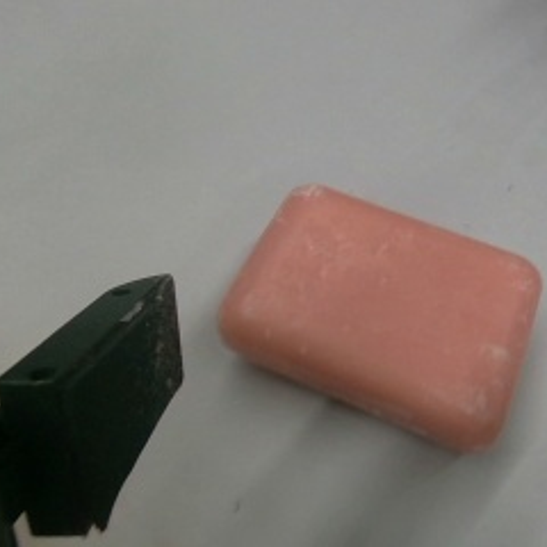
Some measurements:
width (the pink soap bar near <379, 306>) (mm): 52
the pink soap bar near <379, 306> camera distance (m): 0.13
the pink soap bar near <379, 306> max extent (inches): 3
